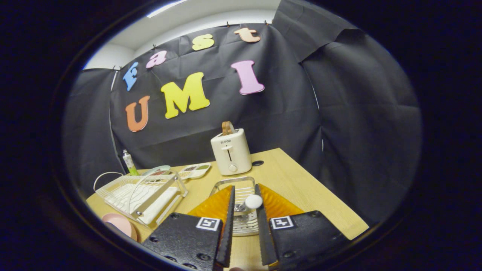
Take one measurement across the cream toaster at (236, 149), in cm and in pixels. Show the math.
Actual size ≈ 12.3 cm
Endpoints: (214, 156), (248, 146)
Size in pixels = √((248 - 214)² + (156 - 146)²) = 35 px
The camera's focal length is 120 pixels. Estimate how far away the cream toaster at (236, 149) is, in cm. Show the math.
Depth = focal length · actual size / size in pixels = 120 · 12.3 / 35 = 42.2 cm
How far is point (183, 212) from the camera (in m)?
0.227
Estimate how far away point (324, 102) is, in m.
0.624
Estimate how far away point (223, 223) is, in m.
0.065
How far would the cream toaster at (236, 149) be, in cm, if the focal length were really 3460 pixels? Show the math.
Depth = focal length · actual size / size in pixels = 3460 · 12.3 / 35 = 1215.9 cm
